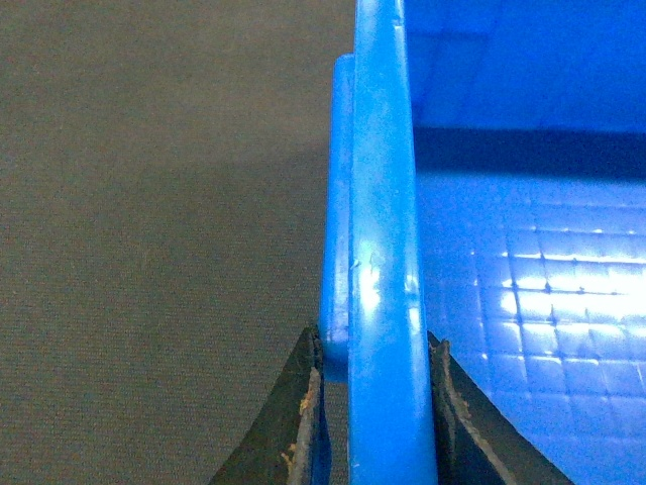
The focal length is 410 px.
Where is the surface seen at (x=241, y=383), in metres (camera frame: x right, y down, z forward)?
(-0.053, 0.076, 0.236)

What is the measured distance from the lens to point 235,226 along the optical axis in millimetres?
286

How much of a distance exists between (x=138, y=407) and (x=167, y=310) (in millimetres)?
58

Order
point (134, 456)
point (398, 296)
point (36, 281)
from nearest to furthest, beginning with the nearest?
point (398, 296), point (134, 456), point (36, 281)

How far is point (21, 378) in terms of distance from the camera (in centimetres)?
23.8

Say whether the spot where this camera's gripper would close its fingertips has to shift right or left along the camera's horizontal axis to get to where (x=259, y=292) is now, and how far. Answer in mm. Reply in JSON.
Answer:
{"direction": "left", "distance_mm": 56}

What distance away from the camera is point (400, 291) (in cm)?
8.2

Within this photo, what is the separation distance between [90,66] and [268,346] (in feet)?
1.046

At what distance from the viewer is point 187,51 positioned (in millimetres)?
383

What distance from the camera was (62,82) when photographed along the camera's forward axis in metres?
0.362

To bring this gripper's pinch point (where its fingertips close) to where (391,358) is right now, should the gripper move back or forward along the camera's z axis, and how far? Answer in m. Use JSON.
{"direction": "back", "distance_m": 0.024}

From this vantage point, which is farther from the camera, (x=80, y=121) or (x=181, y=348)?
(x=80, y=121)

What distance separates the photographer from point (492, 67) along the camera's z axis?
0.257 meters

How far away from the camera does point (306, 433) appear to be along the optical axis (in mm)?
68

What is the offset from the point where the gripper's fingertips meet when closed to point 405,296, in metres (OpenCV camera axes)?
(0.006, -0.014, -0.018)

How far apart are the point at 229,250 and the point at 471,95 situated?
196 millimetres

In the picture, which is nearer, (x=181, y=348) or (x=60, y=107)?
(x=181, y=348)

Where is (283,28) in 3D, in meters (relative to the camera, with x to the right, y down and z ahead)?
(-0.049, -0.219, 0.399)

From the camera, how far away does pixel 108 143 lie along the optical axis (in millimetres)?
325

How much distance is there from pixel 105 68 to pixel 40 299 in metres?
0.228

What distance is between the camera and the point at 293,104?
346mm

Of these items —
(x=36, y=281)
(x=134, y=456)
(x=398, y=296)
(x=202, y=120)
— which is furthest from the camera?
(x=202, y=120)

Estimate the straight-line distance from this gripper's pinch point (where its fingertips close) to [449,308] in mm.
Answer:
159

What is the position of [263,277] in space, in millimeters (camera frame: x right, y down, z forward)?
(-45, 16, 268)

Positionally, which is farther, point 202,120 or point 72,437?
point 202,120

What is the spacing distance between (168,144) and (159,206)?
0.198ft
